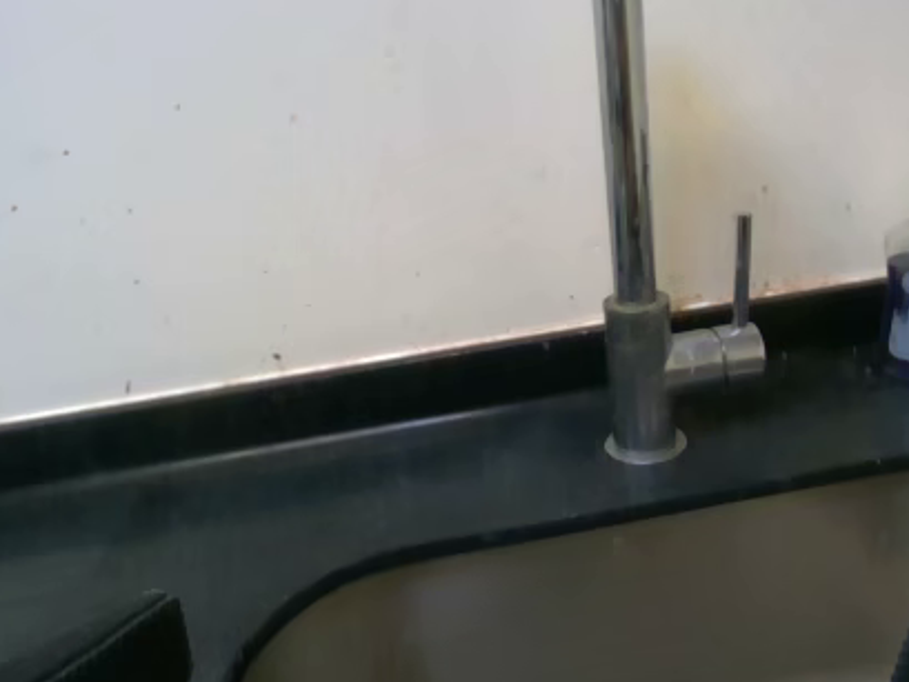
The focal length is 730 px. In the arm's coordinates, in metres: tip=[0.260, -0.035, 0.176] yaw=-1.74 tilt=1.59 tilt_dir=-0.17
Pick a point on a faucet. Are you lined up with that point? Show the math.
Faucet: pixel (614, 209)
Where the gripper would land, going straight down: below the image
Offset right in the image ~ 0.030 m
Offset up in the image ~ 0.323 m
Image right, in the arm's axes = (cos(yaw), sin(yaw)) = (cos(-1.74), sin(-1.74)) = (-0.168, -0.986)
Image up, in the arm's axes = (-sin(yaw), cos(yaw)) = (0.986, -0.168)
Move = offset right * image right + offset up * image up = 0.030 * (-0.168, -0.986) + 0.323 * (0.986, -0.168) = (0.313, -0.084) m
Target = tip + move = (0.260, -0.035) + (0.313, -0.084) = (0.573, -0.119) m
Length of the move = sqrt(0.313**2 + (-0.084)**2) = 0.324 m
Lined up (within 0.02 m)? 0.324 >= 0.02, so no
